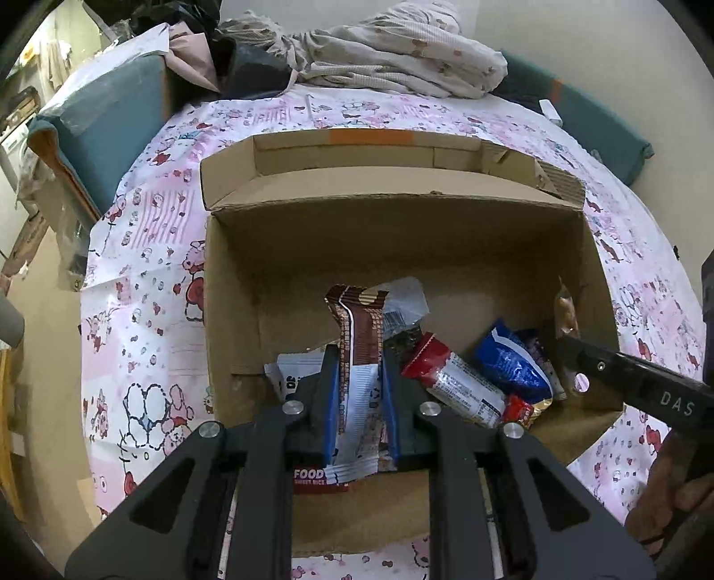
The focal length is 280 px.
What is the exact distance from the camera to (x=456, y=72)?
0.672 m

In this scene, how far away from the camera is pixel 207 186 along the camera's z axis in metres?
0.125

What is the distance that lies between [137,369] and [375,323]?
0.803ft

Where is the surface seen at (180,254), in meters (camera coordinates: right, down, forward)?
(-0.208, -0.037, 0.271)

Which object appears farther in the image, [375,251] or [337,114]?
[337,114]

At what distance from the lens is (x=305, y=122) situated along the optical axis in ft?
1.597

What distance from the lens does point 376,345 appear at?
114mm

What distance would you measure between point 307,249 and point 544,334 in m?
0.243

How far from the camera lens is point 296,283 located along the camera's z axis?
0.222m

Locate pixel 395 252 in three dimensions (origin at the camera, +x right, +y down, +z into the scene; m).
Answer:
(0.028, -0.026, 0.210)

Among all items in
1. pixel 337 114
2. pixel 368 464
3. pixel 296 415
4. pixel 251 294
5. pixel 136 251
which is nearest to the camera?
pixel 296 415

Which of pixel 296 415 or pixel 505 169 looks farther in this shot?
pixel 505 169

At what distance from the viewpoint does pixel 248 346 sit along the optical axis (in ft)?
0.547

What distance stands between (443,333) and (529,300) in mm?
110

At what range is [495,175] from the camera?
291mm

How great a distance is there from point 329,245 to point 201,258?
0.177 meters

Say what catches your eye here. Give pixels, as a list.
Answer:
- pink garment (187, 53)

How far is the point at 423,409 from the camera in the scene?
77 mm
